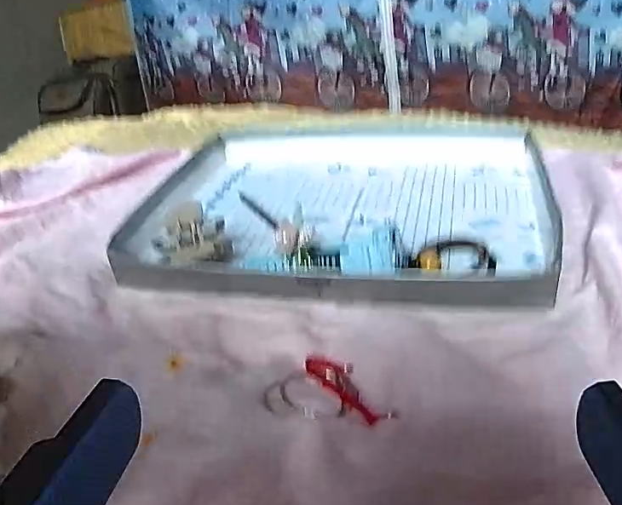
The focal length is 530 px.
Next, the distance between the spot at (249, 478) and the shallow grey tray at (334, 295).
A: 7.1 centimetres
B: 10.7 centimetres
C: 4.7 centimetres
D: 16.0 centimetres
D
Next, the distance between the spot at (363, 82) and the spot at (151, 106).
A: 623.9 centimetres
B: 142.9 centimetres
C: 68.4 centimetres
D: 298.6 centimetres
C
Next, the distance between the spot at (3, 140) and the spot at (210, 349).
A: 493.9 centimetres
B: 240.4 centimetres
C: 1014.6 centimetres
B
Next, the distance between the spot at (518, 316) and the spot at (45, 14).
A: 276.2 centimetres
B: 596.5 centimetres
A
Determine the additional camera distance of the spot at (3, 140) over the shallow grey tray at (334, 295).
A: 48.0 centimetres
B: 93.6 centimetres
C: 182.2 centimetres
C
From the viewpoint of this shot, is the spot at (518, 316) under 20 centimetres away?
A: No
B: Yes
A
